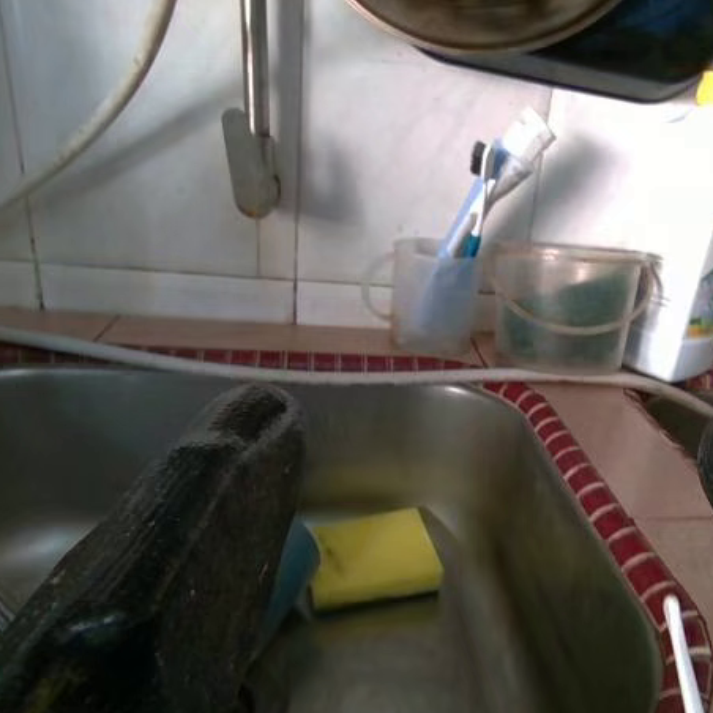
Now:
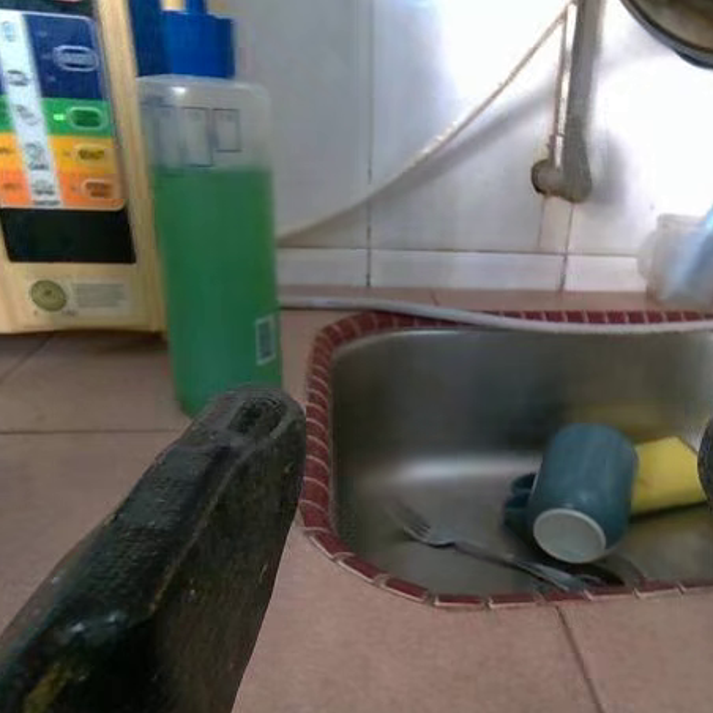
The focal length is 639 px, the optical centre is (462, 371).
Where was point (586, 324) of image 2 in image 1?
[279, 368]
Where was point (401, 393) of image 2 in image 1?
[29, 444]
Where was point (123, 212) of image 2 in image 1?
out of view
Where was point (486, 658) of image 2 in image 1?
out of view
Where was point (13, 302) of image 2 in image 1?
out of view
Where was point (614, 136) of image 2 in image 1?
[342, 140]
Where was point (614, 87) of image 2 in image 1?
[337, 81]
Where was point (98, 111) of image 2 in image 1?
out of view
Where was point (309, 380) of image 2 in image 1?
out of view
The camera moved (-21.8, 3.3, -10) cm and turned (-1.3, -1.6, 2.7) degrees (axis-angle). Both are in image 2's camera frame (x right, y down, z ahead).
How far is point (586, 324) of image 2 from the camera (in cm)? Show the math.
Same point in image 1: (279, 368)
Lens distortion: small
With the camera's turn undone = (279, 368) rotated by (1.3, 1.6, -2.7) degrees = (298, 362)
Shift in x = 298 − 586 = -288 px
Pixels from centre = 298 − 462 = -164 px
Depth = (focal length × move right − pixels from centre × move ahead) / shift = (639 × (-21.8) − (-164) × (-10)) / (-288) = (-13930.2 − 1640) / (-288) = -15570.2 / (-288) = 54.1 cm
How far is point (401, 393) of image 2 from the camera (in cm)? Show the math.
Same point in image 1: (29, 444)
Lens distortion: small
With the camera's turn undone = (29, 444) rotated by (1.3, 1.6, -2.7) degrees = (59, 448)
Shift in x = 59 − 401 = -342 px
Pixels from centre = 59 − 462 = -403 px
Depth = (focal length × move right − pixels from centre × move ahead) / shift = (639 × (-21.8) − (-403) × (-10)) / (-342) = (-13930.2 − 4030) / (-342) = -17960.2 / (-342) = 52.5 cm
